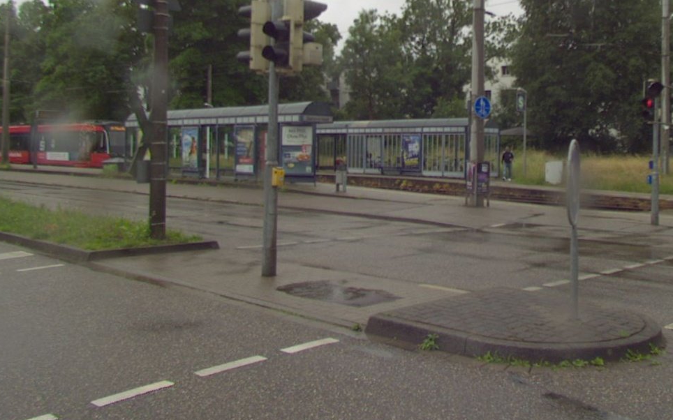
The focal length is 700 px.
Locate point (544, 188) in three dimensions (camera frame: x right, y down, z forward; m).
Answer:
(9.18, -0.91, 30.14)

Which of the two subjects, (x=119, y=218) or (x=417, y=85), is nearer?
(x=119, y=218)

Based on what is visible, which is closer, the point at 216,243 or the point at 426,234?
the point at 216,243

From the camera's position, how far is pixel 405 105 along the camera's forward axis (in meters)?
70.7

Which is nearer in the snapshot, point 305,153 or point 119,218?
point 119,218

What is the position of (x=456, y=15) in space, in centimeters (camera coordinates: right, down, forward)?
(1272, -1996, 7154)

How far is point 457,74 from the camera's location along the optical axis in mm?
71026

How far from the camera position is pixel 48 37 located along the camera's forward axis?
74.6 m

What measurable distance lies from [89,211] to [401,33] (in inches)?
2669

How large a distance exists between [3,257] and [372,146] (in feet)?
108

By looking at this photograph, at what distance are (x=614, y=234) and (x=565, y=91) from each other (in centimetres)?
3807

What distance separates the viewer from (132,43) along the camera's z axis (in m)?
66.6

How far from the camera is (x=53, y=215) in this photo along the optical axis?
1323 cm

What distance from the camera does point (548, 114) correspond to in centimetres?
5086

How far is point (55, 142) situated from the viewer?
54.3 m

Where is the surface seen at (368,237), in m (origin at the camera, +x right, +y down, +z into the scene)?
(0.61, 0.49, 13.07)

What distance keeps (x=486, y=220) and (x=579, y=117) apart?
114 feet

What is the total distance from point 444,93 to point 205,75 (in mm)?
25541

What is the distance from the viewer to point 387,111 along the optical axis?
61.8m

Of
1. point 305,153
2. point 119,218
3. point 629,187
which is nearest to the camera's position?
point 119,218

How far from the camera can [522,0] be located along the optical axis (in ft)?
176

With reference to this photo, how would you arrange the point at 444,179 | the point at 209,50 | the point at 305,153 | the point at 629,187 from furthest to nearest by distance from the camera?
1. the point at 209,50
2. the point at 444,179
3. the point at 629,187
4. the point at 305,153

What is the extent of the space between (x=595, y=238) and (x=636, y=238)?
1005 mm
